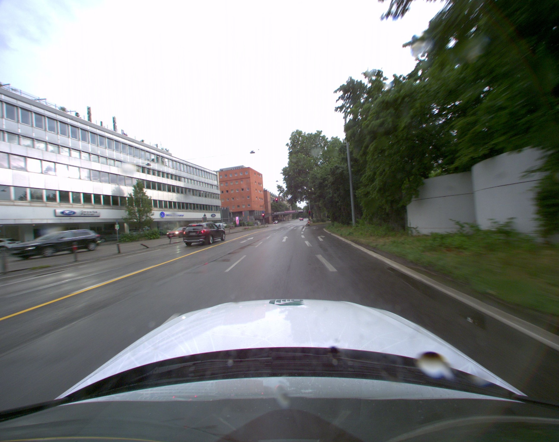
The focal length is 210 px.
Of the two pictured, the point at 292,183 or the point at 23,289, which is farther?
the point at 292,183

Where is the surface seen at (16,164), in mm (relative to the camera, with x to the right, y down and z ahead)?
(-32678, -6627, 25609)

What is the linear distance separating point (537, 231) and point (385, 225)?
8.33 meters

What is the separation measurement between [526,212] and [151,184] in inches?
1852

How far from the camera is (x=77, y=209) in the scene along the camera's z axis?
28.1 meters

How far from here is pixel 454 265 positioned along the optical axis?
517 centimetres

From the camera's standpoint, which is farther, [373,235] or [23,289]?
[373,235]

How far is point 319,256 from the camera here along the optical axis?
8.60 meters

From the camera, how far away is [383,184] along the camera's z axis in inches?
491

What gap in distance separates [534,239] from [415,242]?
10.8 feet

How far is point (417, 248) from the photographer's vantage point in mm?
7551

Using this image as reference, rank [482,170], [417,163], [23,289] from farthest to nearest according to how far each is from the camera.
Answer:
[417,163], [482,170], [23,289]

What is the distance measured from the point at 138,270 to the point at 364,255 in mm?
8281

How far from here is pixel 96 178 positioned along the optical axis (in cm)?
3305

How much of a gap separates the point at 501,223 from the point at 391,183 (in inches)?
221

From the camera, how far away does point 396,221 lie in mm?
16850

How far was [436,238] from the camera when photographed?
25.2 ft

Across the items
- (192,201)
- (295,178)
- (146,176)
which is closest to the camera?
(146,176)

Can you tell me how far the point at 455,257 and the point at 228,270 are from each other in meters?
6.61

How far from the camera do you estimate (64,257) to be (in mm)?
12498

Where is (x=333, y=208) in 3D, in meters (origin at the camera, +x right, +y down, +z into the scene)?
(7.19, -1.59, 30.14)

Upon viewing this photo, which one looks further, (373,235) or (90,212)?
(90,212)

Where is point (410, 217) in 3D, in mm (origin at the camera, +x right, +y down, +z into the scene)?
(7417, -118, 12170)
